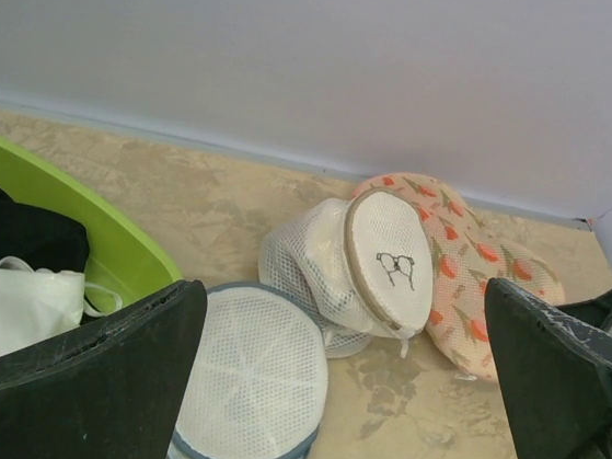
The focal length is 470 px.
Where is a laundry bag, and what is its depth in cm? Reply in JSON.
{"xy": [345, 257], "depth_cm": 45.3}
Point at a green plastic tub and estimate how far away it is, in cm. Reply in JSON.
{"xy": [129, 266], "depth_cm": 41.5}
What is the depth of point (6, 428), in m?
0.066
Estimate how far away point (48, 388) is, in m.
0.075
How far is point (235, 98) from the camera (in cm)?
55.8
